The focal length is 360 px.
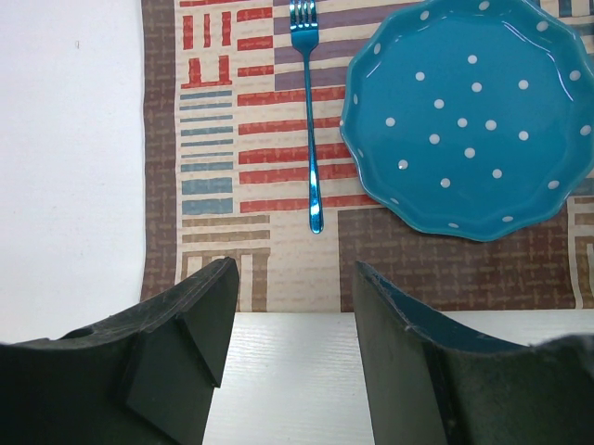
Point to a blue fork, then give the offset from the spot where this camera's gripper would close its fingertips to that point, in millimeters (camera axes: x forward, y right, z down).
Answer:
(311,120), offset (158, 13, -105)

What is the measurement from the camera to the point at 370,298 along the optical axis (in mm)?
109

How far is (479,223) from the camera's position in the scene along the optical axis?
0.282m

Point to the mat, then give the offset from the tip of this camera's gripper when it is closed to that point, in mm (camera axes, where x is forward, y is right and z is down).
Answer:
[224,167], offset (166, -62, -67)

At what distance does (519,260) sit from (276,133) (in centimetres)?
22.5

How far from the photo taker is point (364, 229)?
30.3cm

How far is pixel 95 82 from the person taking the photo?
330mm

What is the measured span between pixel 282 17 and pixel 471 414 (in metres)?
0.341

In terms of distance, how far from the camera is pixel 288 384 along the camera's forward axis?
303 mm

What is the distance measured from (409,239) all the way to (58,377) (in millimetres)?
280

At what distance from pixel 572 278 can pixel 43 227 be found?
45.6 centimetres

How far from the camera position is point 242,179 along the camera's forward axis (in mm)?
314

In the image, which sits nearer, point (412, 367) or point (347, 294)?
point (412, 367)

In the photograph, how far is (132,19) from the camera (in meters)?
0.328

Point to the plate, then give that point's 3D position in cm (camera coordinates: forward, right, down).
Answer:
(473, 120), at (29.0, 13.9, -8.5)

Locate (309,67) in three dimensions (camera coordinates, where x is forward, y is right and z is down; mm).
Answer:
(310, 7, -136)

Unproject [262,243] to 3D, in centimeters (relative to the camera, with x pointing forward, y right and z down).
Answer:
(31.0, -3.3, 1.5)

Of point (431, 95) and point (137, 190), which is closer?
point (431, 95)

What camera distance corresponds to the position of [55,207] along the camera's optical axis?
0.329 meters
